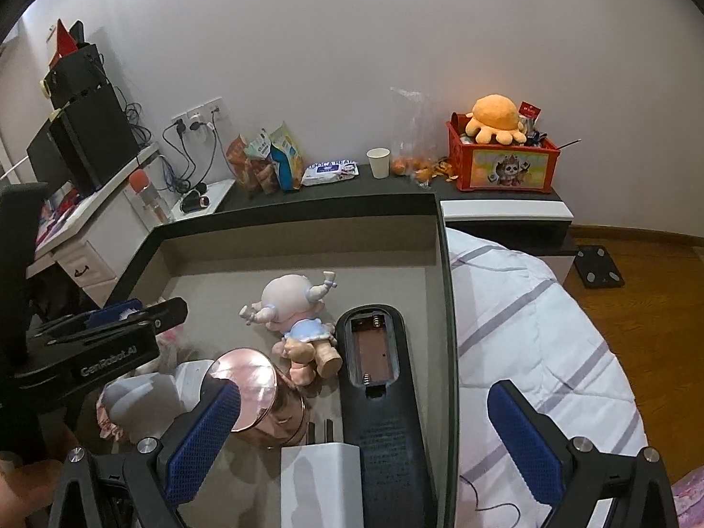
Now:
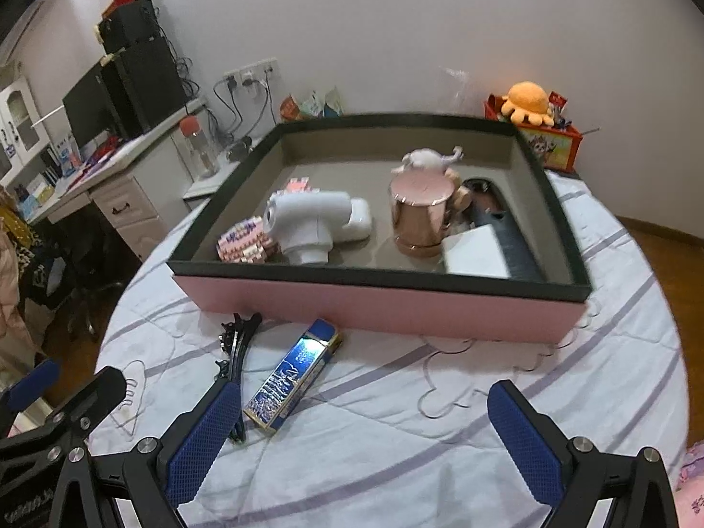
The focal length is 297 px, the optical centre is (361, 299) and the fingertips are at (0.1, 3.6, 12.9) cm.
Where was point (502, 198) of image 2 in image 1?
[402, 333]
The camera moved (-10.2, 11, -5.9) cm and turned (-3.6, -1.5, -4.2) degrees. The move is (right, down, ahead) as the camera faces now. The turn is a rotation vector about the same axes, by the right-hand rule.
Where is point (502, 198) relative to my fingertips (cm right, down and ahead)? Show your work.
Match in image 1: (402, 333)
Lens distortion: too large to triangulate
Depth ≈ 23.7 cm
Right of the camera ≈ 12.8 cm
Down from the camera ≈ -9.2 cm
Offset = (right, down, depth) - fingertips = (12.8, -9.2, 23.7) - (0.1, 3.6, 12.9) = (12.7, -12.8, 10.8) cm
Would closing now pinch that exact spot? no
